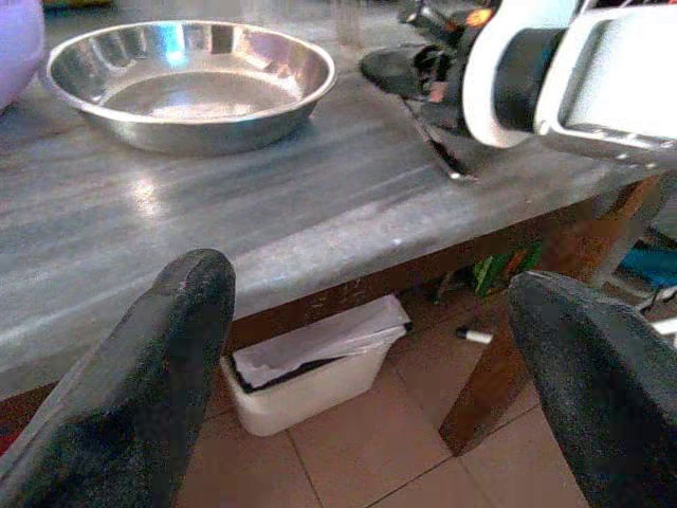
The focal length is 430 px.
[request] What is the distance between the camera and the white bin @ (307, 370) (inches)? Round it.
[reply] 28
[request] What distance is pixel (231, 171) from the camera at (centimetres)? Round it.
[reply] 22
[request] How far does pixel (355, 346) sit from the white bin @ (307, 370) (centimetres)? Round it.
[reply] 9
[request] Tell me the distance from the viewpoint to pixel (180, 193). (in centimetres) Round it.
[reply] 20
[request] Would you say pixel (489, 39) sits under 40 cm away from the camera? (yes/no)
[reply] yes
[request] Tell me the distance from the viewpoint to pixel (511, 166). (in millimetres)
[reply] 247
